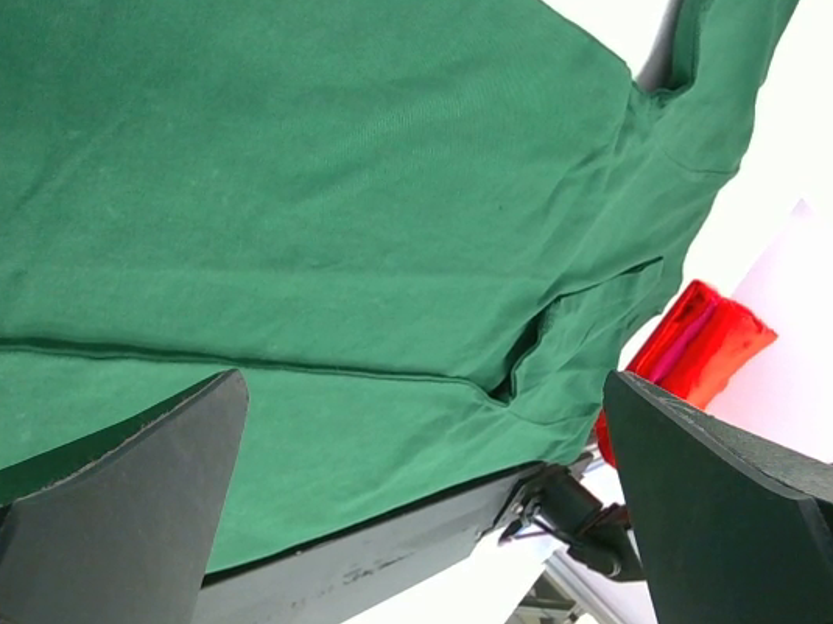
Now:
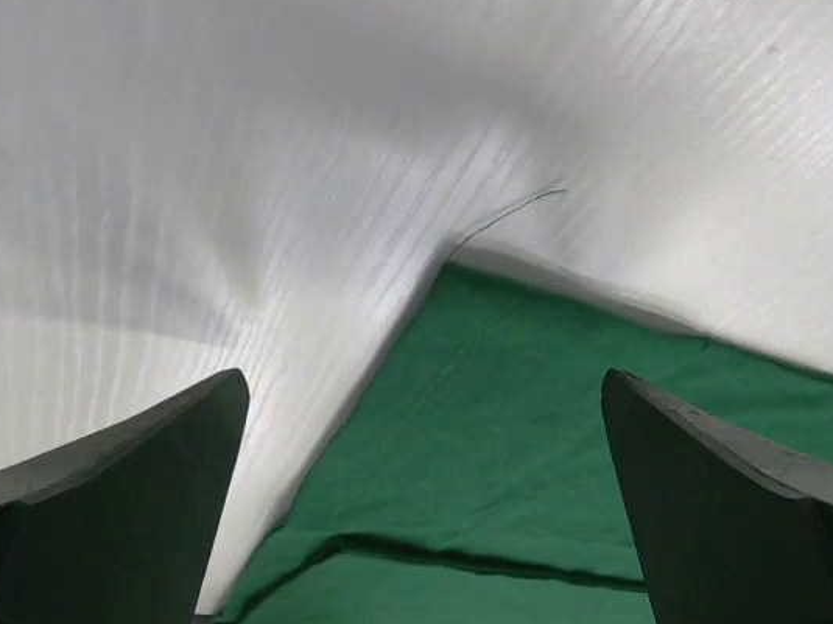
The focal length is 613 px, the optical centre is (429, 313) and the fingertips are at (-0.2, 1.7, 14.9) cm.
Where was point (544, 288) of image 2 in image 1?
out of view
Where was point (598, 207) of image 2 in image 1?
out of view
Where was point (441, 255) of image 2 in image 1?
out of view
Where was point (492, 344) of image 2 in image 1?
out of view
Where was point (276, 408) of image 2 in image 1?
out of view
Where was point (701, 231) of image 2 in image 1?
out of view
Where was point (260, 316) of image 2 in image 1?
out of view
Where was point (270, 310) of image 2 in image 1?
out of view
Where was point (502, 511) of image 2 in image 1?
[66, 201]
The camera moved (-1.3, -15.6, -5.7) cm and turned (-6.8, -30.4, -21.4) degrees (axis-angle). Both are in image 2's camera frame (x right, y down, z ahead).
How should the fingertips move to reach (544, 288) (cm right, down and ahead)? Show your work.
In image 1: out of view, so can't triangulate
Depth by eye: about 15.0 cm
Right of the camera = (x - centre x) * depth / focal length = (544 - 429) * 15.0 / 613 = 2.8 cm
Down from the camera = (y - centre y) * depth / focal length = (288 - 313) * 15.0 / 613 = -0.6 cm
From the fingertips = (right, down, depth) - fingertips = (2.8, -0.6, 15.0) - (-0.2, 1.7, 14.9) = (3.0, -2.3, 0.1) cm
Would the fingertips close on that exact spot? no
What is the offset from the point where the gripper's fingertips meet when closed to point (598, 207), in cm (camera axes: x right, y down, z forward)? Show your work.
In image 1: out of view, so can't triangulate
Depth by eye: about 13.0 cm
Right of the camera = (x - centre x) * depth / focal length = (598 - 429) * 13.0 / 613 = 3.6 cm
Down from the camera = (y - centre y) * depth / focal length = (207 - 313) * 13.0 / 613 = -2.2 cm
From the fingertips = (right, down, depth) - fingertips = (3.6, -2.2, 13.0) - (-0.2, 1.7, 14.9) = (3.8, -3.9, -1.9) cm
Would the fingertips close on that exact spot? no
